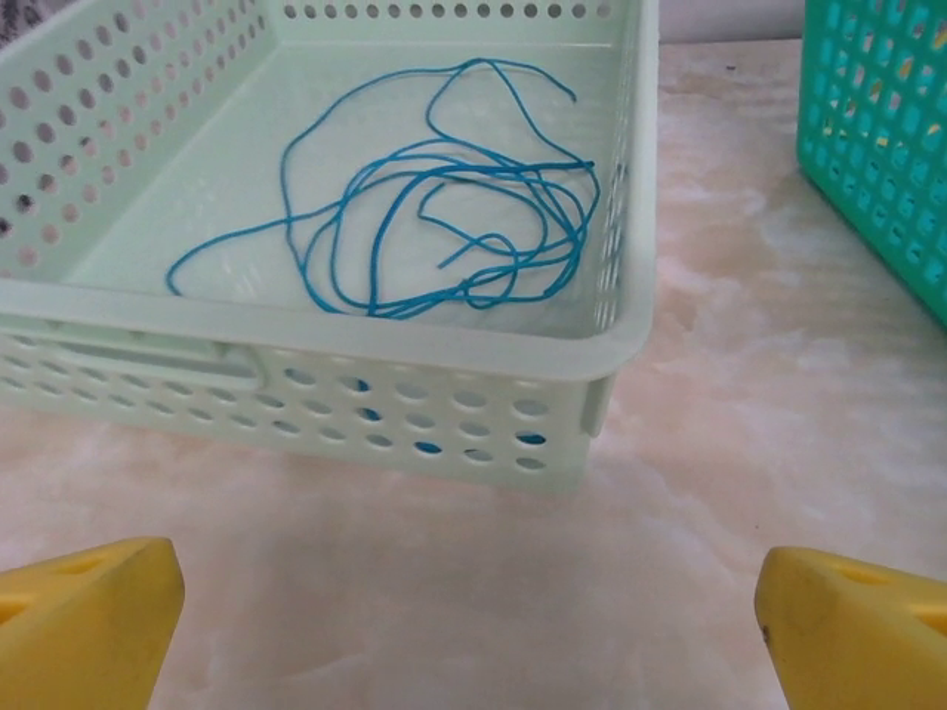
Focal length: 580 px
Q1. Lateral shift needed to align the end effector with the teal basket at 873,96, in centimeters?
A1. right by 14.3

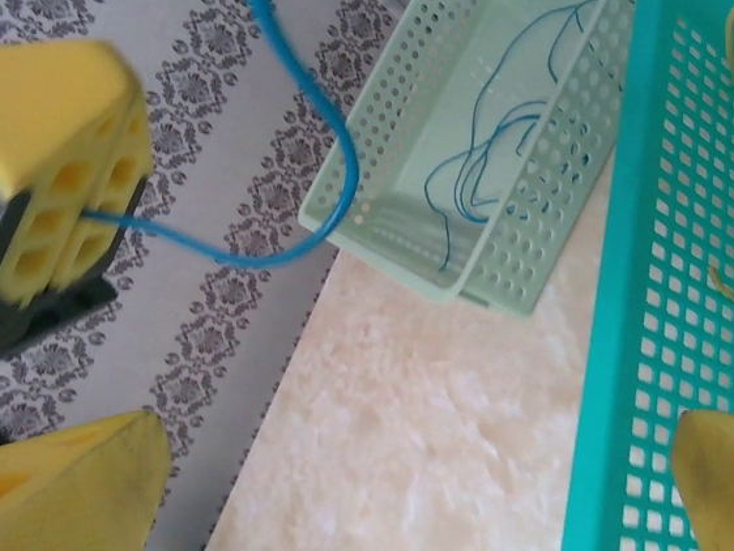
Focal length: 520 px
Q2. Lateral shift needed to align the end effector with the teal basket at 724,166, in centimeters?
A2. right by 15.6

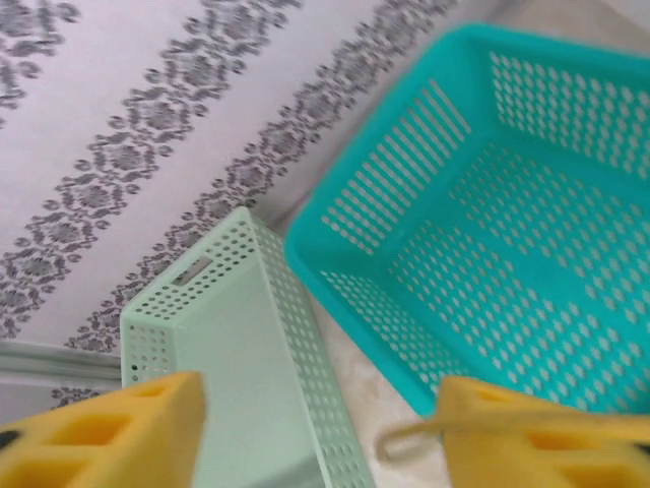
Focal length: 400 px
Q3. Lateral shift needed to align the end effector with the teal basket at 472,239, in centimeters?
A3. right by 14.3

